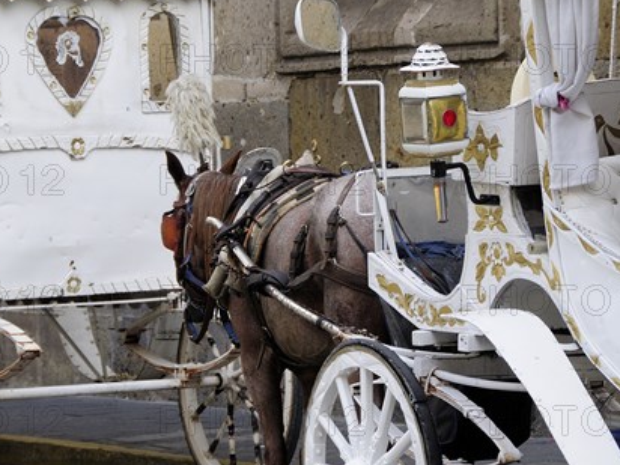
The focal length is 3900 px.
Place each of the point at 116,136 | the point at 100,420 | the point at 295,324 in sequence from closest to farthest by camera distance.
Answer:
the point at 295,324
the point at 116,136
the point at 100,420

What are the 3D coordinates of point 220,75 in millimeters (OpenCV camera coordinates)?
(-557, -974, 24259)

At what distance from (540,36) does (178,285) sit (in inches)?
248

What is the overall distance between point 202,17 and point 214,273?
353 cm

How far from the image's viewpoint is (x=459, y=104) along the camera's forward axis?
12.7m

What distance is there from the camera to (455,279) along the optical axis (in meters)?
13.9

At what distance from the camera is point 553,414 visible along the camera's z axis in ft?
38.5

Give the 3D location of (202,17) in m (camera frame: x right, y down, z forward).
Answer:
(-0.52, -1.03, 18.74)

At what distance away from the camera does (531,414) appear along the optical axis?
1439 cm

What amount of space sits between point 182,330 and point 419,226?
15.0 feet

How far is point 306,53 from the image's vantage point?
76.7 feet

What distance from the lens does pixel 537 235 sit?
12.6m

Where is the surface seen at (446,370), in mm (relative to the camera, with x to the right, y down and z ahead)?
(460, 468, 13173)

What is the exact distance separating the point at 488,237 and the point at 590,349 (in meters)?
1.10

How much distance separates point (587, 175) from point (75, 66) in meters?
6.49

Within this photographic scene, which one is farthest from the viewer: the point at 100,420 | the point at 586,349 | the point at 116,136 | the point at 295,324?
the point at 100,420

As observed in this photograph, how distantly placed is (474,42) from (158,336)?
3137 millimetres

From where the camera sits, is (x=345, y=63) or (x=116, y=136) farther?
(x=116, y=136)

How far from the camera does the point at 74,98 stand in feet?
60.0

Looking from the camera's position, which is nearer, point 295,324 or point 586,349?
point 586,349

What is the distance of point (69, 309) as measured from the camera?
764 inches

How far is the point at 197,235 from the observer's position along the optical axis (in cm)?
1644

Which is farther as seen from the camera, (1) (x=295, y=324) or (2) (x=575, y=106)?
(1) (x=295, y=324)
